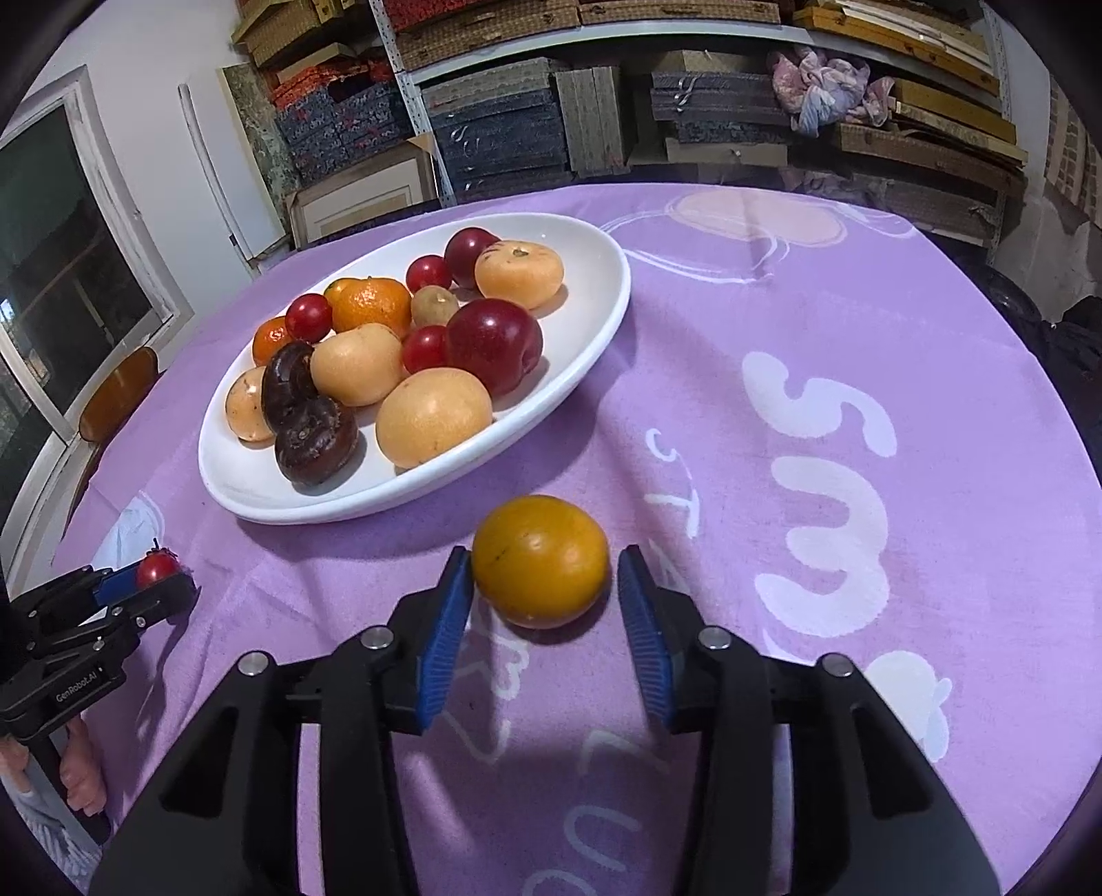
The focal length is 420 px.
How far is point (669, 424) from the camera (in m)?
0.153
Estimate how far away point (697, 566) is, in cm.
10.7
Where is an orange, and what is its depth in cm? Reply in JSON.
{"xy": [537, 552], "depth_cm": 10.5}
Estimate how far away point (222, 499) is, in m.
0.142
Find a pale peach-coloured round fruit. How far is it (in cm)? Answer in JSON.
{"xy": [441, 406], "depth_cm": 14.0}
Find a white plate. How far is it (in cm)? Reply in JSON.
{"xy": [242, 477], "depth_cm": 17.6}
